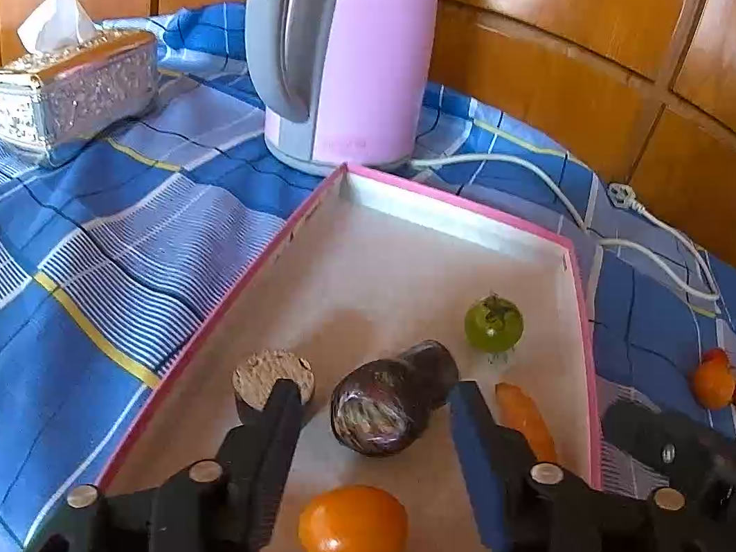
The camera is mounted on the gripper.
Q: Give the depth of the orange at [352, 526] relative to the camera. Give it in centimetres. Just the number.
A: 12.8
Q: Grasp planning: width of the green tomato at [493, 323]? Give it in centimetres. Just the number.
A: 3.3
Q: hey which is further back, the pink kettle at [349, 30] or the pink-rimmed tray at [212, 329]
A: pink kettle
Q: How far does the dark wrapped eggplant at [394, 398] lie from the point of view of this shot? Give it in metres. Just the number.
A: 0.176
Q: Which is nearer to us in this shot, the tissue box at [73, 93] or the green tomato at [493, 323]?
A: green tomato
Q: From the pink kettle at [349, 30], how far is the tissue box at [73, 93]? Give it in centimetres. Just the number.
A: 25.8
